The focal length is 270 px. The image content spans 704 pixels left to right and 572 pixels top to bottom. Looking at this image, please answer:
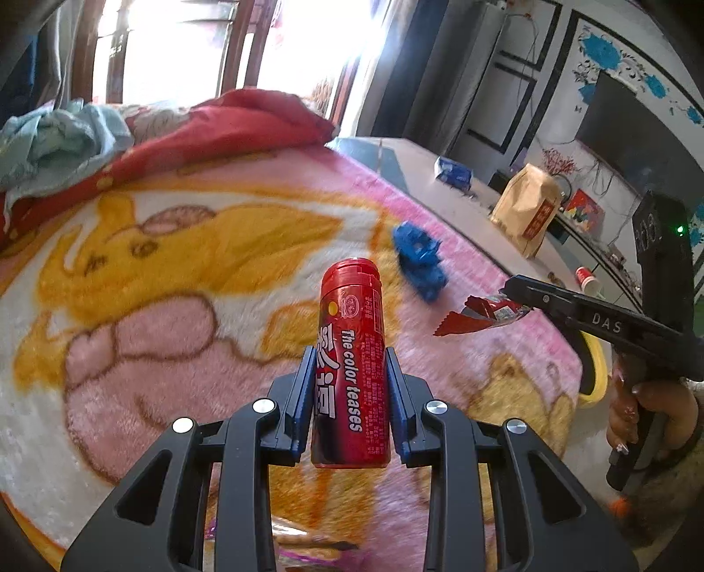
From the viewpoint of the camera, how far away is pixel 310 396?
9.1cm

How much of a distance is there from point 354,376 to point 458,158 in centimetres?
260.8

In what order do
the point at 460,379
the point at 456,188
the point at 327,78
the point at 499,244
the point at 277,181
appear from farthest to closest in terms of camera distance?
the point at 327,78 → the point at 456,188 → the point at 499,244 → the point at 277,181 → the point at 460,379

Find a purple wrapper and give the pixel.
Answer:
(307,546)

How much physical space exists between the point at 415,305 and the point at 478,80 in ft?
7.374

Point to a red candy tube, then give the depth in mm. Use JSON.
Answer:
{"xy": [349, 352], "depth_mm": 96}

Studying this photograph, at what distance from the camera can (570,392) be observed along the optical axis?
0.680ft

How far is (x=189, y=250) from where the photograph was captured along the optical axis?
8.07 inches

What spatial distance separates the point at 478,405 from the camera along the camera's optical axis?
0.177 metres

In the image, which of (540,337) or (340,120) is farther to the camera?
(340,120)

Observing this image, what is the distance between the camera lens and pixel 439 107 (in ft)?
5.708

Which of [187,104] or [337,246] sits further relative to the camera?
[187,104]

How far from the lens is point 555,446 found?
0.158 m

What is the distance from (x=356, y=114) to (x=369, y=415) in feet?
6.288

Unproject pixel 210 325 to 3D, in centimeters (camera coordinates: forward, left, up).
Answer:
(16.6, 9.6, -2.5)

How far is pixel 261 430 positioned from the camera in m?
0.067

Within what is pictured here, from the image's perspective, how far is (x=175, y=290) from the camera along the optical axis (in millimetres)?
175

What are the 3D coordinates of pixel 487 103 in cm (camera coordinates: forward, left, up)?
(171.1, -118.6, 161.2)

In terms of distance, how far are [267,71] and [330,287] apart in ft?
8.612
